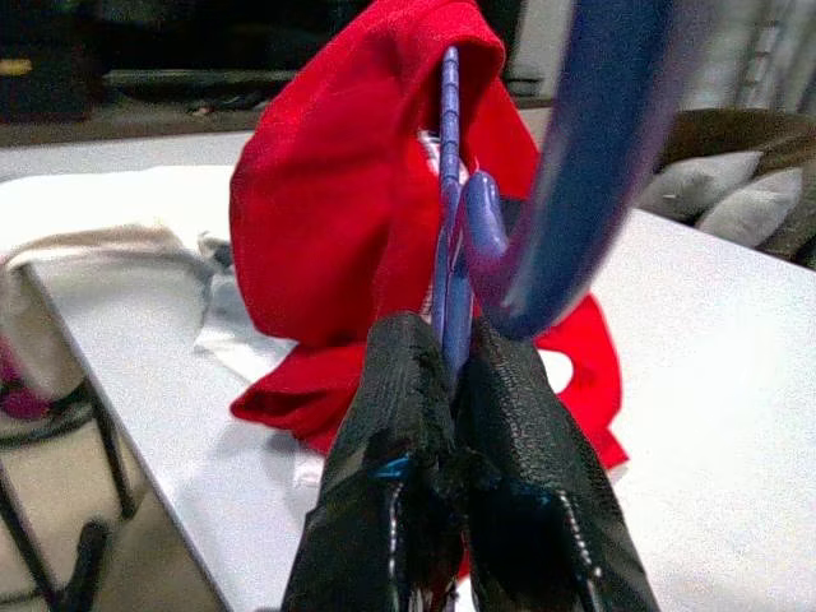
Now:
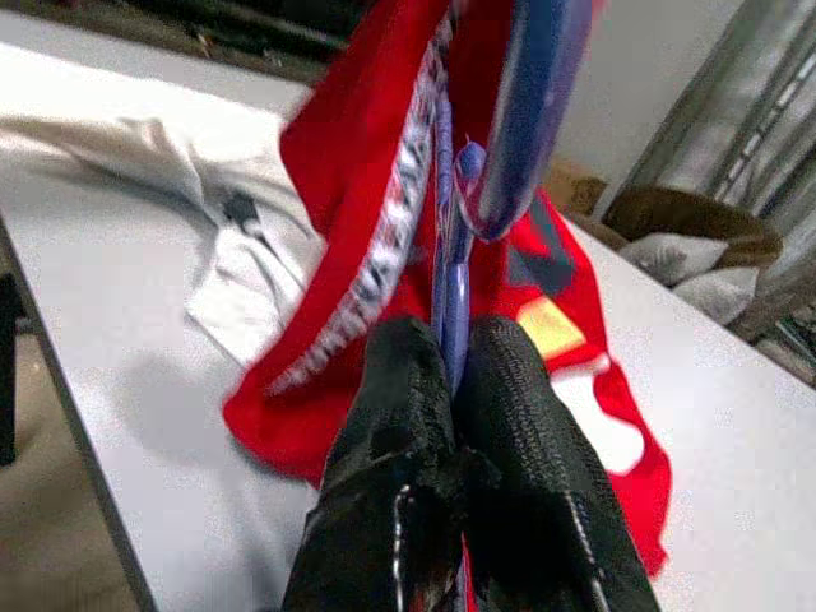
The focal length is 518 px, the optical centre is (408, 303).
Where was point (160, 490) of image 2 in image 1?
[185, 477]
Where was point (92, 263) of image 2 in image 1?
[122, 328]
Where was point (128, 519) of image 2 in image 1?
[164, 500]
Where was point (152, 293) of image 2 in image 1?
[169, 340]
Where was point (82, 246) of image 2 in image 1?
[113, 318]
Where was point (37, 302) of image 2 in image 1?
[86, 367]
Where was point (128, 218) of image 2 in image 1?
[146, 287]
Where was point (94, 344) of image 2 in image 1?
[129, 387]
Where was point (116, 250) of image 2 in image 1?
[139, 314]
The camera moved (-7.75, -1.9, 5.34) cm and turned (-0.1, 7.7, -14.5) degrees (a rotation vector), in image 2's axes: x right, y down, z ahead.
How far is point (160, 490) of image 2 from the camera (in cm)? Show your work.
In image 1: (185, 477)
Lens distortion: small
Without the rotation = (185, 477) rotated by (0.1, -7.7, 14.5) degrees = (57, 414)
Shift in x = 57 - 160 = -103 px
Pixels from centre = 57 - 408 = -351 px
Depth = (focal length · move right - pixels from centre · move ahead) / shift = (518 · (-7.75) - (-351) · 5.34) / (-103) = (-4014.5 - (-1874.34)) / (-103) = -2140.16 / (-103) = 20.8 cm
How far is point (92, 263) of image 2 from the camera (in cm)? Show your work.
In image 1: (122, 328)
Lens distortion: small
Without the rotation = (122, 328) rotated by (0.1, -7.7, 14.5) degrees = (27, 241)
Shift in x = 27 - 92 = -65 px
Pixels from centre = 27 - 408 = -381 px
Depth = (focal length · move right - pixels from centre · move ahead) / shift = (518 · (-7.75) - (-381) · 5.34) / (-65) = (-4014.5 - (-2034.54)) / (-65) = -1979.96 / (-65) = 30.5 cm
